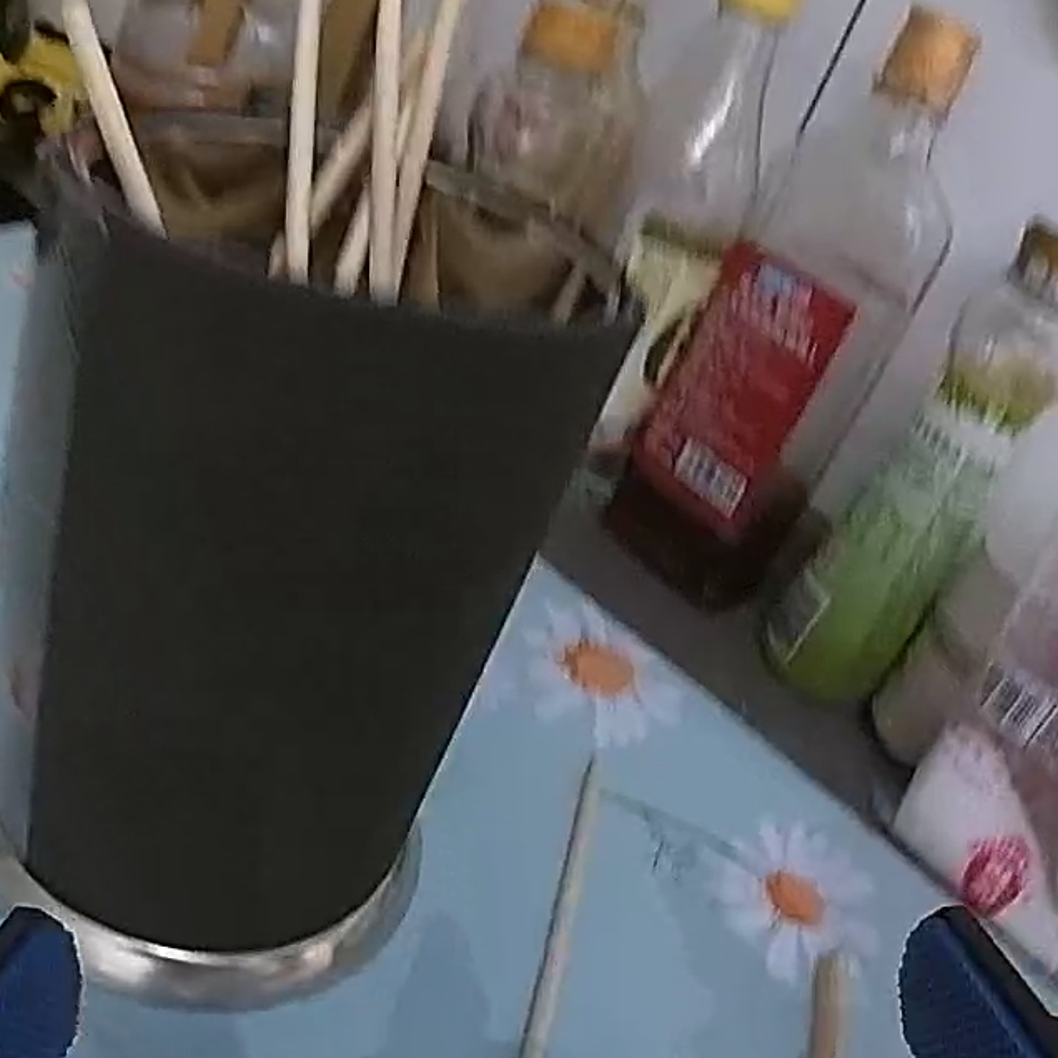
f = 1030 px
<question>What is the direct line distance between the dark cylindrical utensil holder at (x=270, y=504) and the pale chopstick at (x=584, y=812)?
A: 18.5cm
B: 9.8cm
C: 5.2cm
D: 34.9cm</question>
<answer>A</answer>
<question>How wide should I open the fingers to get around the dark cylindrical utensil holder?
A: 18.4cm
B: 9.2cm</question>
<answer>B</answer>
